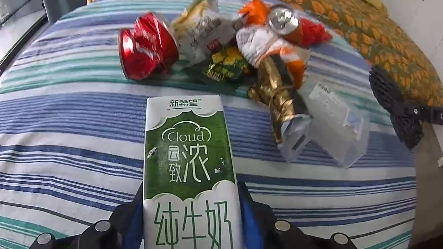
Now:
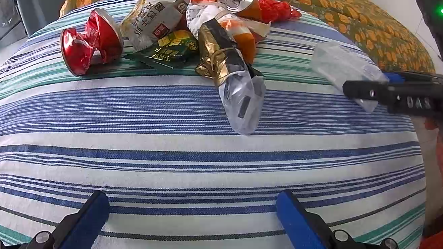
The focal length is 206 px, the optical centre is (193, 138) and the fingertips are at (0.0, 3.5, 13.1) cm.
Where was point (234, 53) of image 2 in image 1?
[295, 92]
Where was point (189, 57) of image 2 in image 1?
[241, 78]
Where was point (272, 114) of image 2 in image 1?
[311, 146]
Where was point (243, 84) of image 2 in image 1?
[304, 125]
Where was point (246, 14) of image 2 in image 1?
[290, 38]
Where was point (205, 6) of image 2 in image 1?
[255, 30]
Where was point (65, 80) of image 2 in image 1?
[114, 81]
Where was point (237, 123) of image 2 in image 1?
[289, 153]
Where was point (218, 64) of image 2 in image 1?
[283, 102]
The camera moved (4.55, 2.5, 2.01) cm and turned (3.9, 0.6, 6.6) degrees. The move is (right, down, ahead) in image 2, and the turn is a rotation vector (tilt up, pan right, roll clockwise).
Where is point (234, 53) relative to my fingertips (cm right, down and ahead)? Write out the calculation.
Match in image 1: (295, 92)
Lens distortion: too large to triangulate
Depth by eye ≈ 12.8 cm
Right of the camera ≈ 2.7 cm
Down from the camera ≈ -5.7 cm
Offset = (right, down, depth) − fingertips = (2.7, -5.7, 12.8) − (0.0, 3.5, 13.1) = (2.7, -9.2, -0.3) cm
Between the fingers? no
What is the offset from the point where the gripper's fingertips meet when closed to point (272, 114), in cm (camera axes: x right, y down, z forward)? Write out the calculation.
Match in image 1: (311, 146)
Lens distortion: too large to triangulate
Depth by eye ≈ 15.5 cm
Right of the camera ≈ 6.3 cm
Down from the camera ≈ -1.9 cm
Offset = (right, down, depth) − fingertips = (6.3, -1.9, 15.5) − (0.0, 3.5, 13.1) = (6.3, -5.4, 2.4) cm
Between the fingers? no
